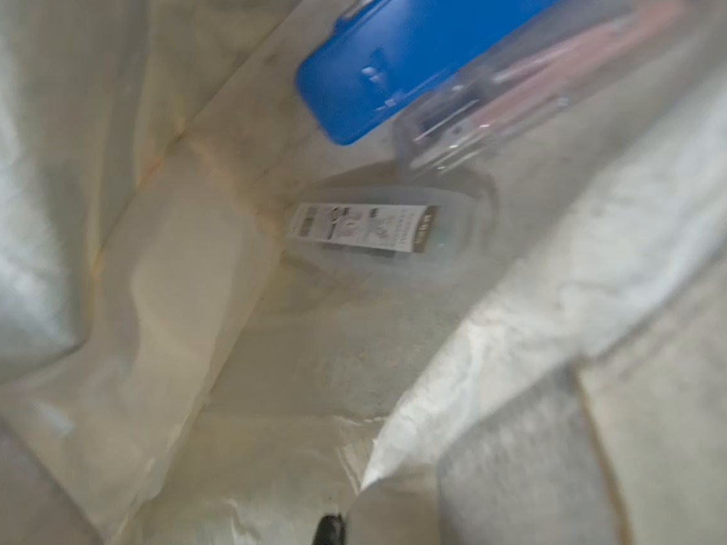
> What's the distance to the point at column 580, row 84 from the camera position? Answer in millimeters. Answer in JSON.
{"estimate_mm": 179}
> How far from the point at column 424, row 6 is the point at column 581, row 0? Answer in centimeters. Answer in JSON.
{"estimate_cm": 6.6}
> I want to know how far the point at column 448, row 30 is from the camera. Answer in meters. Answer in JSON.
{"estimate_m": 0.203}
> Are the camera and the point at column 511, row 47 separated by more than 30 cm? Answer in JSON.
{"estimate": false}
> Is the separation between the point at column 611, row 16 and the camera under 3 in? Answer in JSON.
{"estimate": false}
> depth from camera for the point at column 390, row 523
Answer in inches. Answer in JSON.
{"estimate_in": 3.8}
